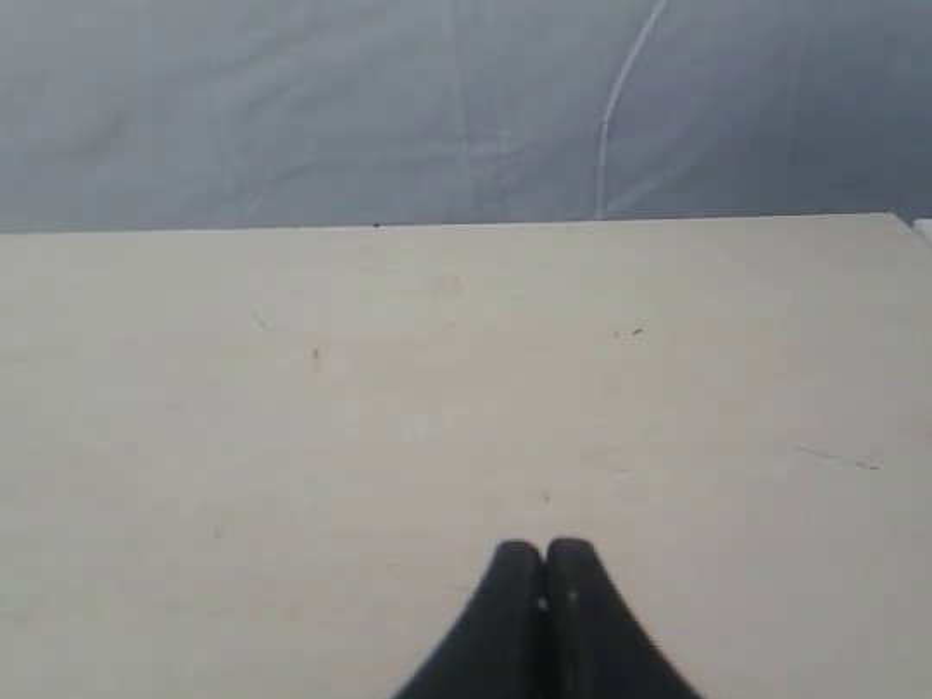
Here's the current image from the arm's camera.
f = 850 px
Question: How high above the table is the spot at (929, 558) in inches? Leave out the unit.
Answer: 0.0

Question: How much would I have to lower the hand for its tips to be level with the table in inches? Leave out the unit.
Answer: 7.4

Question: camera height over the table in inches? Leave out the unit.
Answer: 11.1

